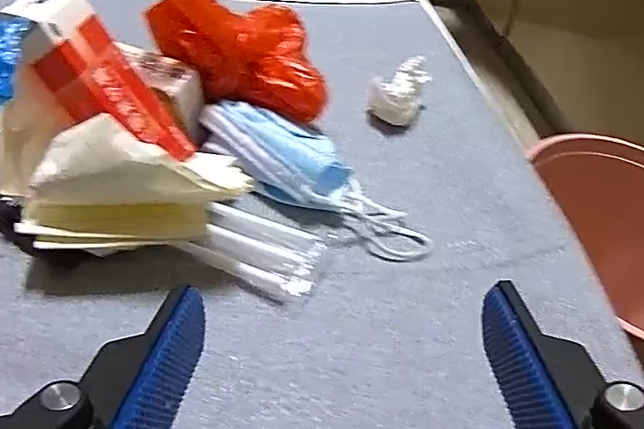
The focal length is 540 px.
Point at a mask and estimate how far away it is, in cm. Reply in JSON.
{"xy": [293, 164], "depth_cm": 28.0}
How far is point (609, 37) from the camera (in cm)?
74.7
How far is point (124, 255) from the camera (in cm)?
24.2
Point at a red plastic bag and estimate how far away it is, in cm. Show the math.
Position in the image: (249, 56)
Edge pixels: (157, 3), (326, 97)
Size in pixels = √((326 - 157)² + (97 - 3)²) = 193 px
True size ≈ 11.5 cm
Distance from the camera = focal length · true size / size in pixels = 540 · 11.5 / 193 = 32.2 cm
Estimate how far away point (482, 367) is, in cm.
22.1
